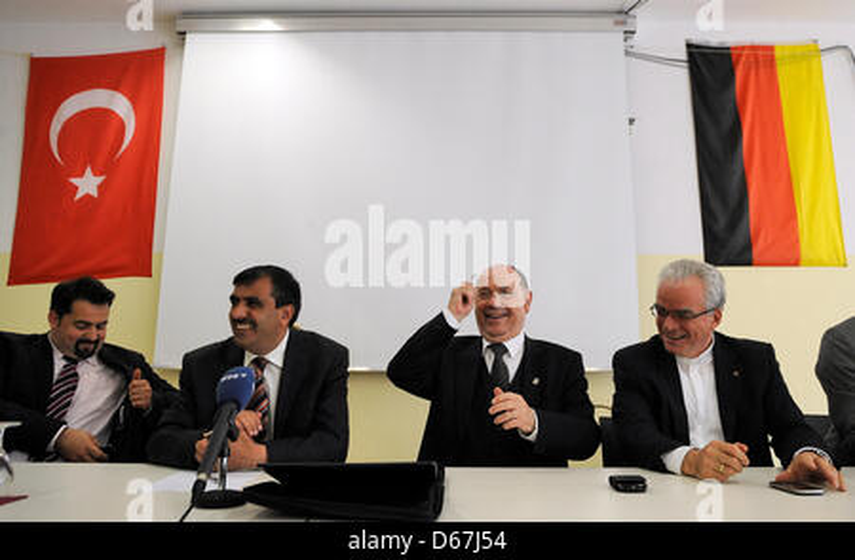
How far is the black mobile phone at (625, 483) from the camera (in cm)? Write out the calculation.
Opposite edges: (608, 483), (647, 483)
True size across the view ≈ 9.8 cm
Size in pixels = 647 - 608 = 39 px
Focal length ≈ 620 px
Distance from the camera = focal length · true size / size in pixels = 620 · 9.8 / 39 = 155.8 cm
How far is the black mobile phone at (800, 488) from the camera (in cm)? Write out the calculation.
Opposite edges: (770, 486), (826, 491)
True size across the view ≈ 14.5 cm
Size in pixels = √((826 - 770)² + (491 - 486)²) = 56 px
Distance from the camera = focal length · true size / size in pixels = 620 · 14.5 / 56 = 160.5 cm
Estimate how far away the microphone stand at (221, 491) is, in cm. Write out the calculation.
Opposite edges: (224, 432), (224, 508)
True size across the view ≈ 17.0 cm
Size in pixels = 508 - 432 = 76 px
Distance from the camera = focal length · true size / size in pixels = 620 · 17.0 / 76 = 138.7 cm
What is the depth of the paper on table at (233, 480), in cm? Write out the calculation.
Opposite edges: (155, 481), (261, 481)
True size across the view ≈ 28.5 cm
Size in pixels = 261 - 155 = 106 px
Distance from the camera = focal length · true size / size in pixels = 620 · 28.5 / 106 = 166.7 cm
